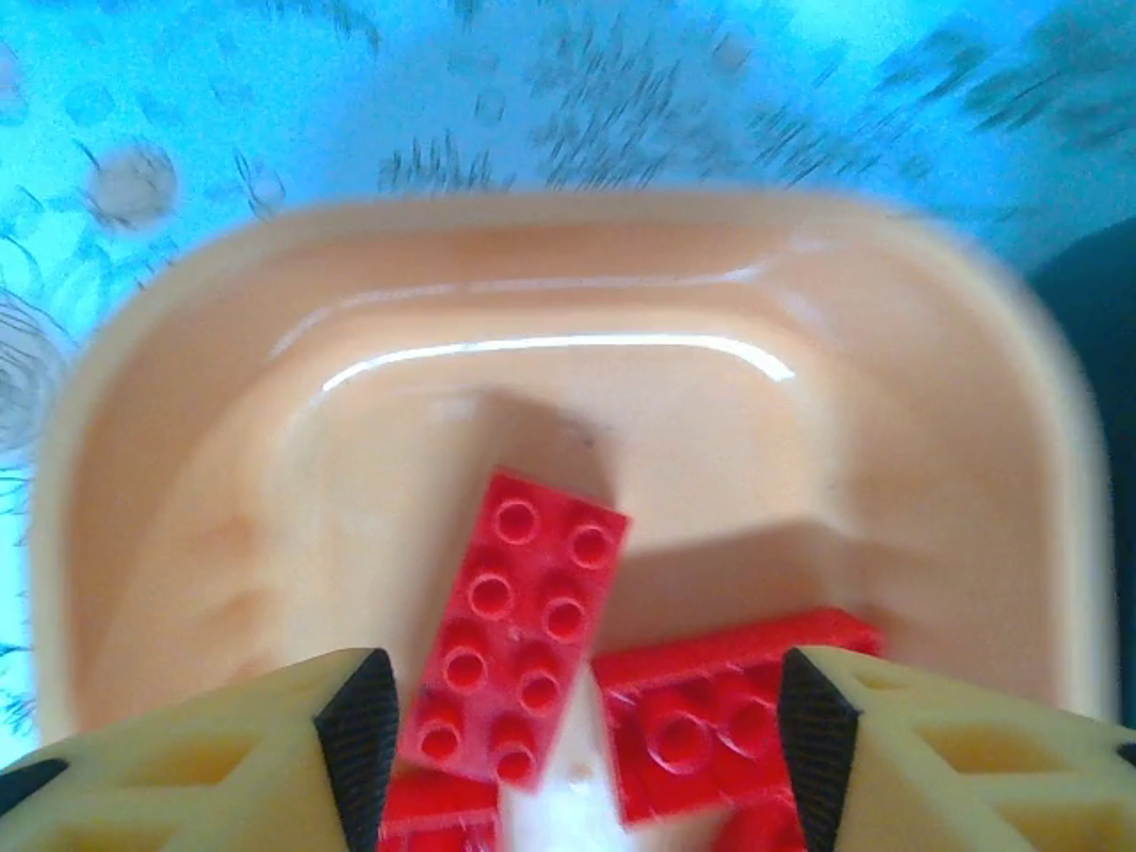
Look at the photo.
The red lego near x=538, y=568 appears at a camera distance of 146mm.
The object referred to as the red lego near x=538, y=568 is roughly 63mm long.
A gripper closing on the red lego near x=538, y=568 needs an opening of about 31mm.
